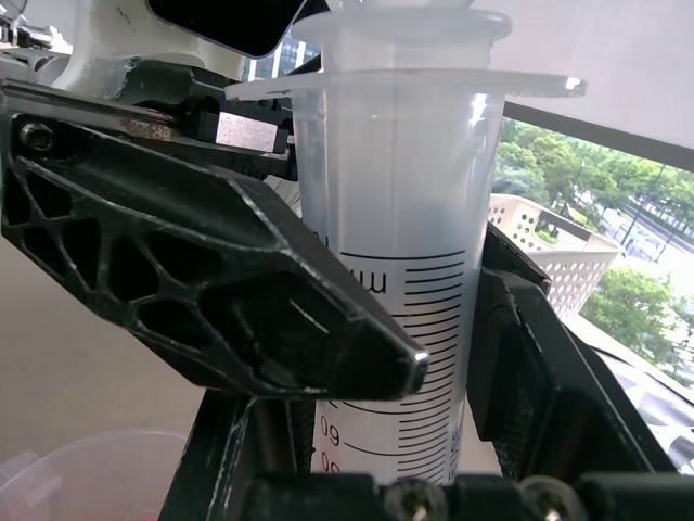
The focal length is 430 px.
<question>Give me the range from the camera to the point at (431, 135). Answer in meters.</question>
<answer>Estimated at 0.064 m.</answer>
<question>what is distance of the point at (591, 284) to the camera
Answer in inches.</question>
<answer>Roughly 15.6 in.</answer>
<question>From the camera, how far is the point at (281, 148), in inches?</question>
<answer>Its depth is about 4.3 in.</answer>
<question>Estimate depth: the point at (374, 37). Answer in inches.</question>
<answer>Looks like 2.5 in.</answer>
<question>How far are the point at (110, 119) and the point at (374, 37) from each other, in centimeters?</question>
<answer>Somewhere around 5.4 cm.</answer>
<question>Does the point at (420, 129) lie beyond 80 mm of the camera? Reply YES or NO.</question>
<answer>NO</answer>
